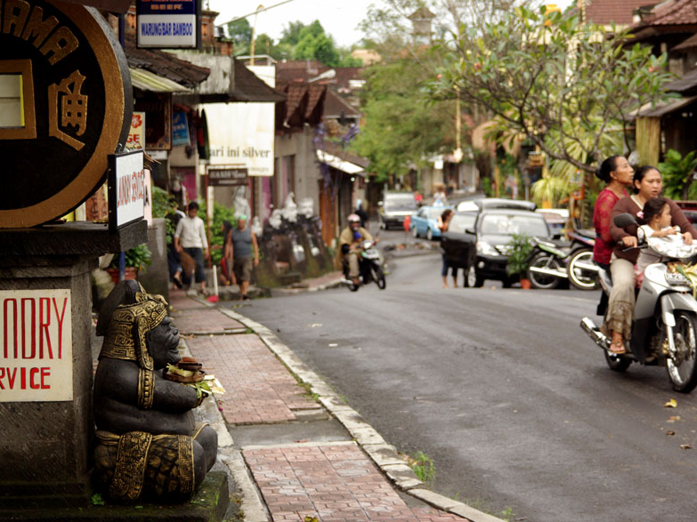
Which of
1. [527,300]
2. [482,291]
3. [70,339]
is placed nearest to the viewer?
[70,339]

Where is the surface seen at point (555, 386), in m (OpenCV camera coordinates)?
(1.83, 1.10, 9.09)

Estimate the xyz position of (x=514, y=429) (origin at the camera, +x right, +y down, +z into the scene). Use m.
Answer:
(1.25, 1.27, 7.82)

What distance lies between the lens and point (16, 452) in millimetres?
5016

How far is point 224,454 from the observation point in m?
6.92

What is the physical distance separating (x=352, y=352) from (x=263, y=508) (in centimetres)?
569

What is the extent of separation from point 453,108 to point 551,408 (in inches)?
1882

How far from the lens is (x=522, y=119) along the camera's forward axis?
23.7m

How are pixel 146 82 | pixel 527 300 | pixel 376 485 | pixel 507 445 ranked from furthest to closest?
pixel 527 300 → pixel 146 82 → pixel 507 445 → pixel 376 485

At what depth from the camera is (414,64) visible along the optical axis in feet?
164

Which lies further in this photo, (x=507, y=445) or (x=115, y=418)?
(x=507, y=445)

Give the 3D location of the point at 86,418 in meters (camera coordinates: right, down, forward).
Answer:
(-1.31, 0.79, 5.20)

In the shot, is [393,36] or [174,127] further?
[393,36]

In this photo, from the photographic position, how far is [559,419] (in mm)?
7989

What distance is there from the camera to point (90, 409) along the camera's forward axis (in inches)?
207

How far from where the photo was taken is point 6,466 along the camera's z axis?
197 inches

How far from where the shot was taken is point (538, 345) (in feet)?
37.0

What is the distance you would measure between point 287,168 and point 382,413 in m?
30.3

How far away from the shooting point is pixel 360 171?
156 feet

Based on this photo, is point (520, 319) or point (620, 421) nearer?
point (620, 421)

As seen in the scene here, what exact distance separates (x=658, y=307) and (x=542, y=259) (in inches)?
497

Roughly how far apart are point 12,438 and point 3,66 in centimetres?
179

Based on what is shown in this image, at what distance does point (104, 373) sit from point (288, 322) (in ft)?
30.2
